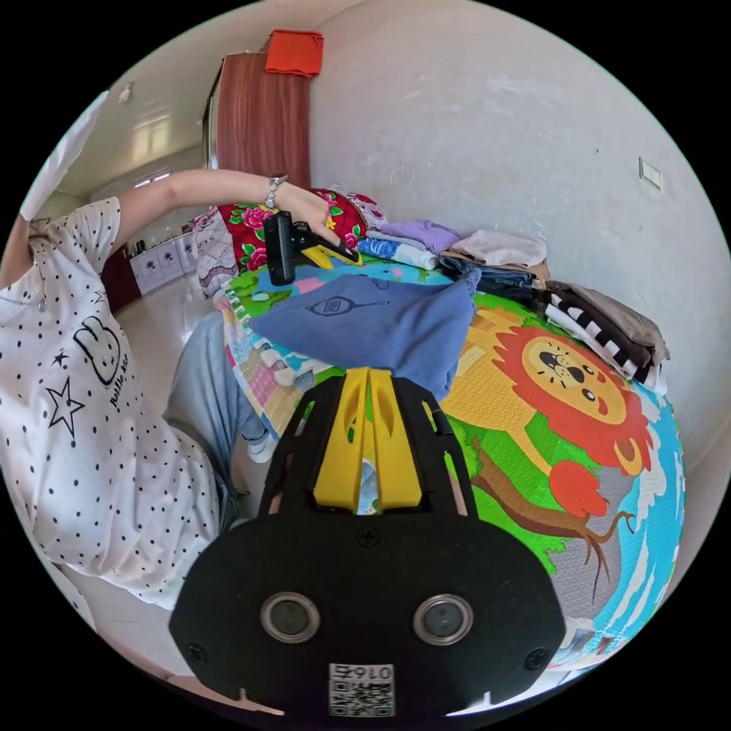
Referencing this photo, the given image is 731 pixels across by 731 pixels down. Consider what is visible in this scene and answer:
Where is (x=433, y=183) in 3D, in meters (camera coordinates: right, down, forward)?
(0.301, -0.835, 0.703)

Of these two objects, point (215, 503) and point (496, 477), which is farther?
point (215, 503)

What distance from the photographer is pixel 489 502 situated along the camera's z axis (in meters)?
0.150

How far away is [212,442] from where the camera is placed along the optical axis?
37.2cm

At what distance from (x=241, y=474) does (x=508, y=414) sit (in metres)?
0.860

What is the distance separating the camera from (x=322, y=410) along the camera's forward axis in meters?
0.089

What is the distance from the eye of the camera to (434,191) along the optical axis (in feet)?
2.371

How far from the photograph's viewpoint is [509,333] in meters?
0.362

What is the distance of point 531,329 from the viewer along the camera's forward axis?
382 millimetres

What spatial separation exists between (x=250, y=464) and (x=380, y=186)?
1444mm

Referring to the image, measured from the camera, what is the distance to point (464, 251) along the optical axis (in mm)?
528

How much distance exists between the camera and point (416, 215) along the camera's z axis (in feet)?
2.806

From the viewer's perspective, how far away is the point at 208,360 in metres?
0.409

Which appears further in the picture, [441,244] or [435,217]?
[435,217]

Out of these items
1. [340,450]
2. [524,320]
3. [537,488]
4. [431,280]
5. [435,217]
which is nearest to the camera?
[340,450]

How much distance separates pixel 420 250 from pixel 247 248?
1.983 feet

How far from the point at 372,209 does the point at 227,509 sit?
4.117 feet

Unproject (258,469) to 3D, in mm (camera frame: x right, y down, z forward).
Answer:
(-403, 362, 697)

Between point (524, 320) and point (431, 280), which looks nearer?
point (524, 320)

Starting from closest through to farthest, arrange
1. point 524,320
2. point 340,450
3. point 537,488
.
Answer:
point 340,450 → point 537,488 → point 524,320

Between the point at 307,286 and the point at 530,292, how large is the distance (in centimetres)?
60.1

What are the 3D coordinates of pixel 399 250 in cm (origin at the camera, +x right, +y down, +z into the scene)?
(11.9, -43.2, 68.5)

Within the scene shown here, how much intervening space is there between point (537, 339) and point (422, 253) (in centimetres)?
46.8
